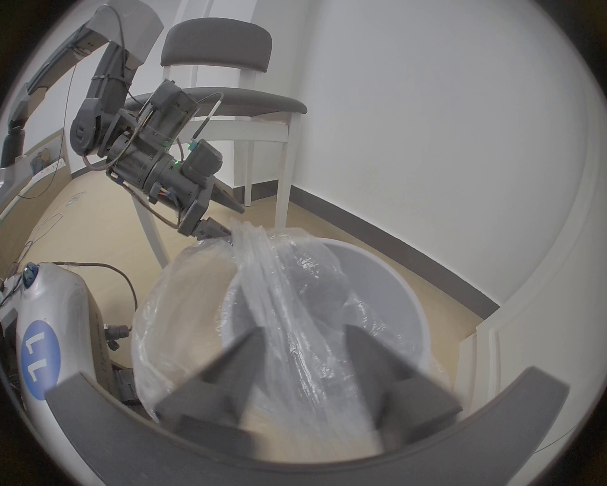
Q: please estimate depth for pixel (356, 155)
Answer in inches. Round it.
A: Approx. 22 in
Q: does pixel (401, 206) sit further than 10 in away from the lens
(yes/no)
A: Yes
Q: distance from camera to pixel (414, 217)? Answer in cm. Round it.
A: Approx. 52 cm
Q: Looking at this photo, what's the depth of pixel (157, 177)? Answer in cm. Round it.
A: Approx. 13 cm
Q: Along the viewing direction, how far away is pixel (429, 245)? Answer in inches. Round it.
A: Approx. 20 in
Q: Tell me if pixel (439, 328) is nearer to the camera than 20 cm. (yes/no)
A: No
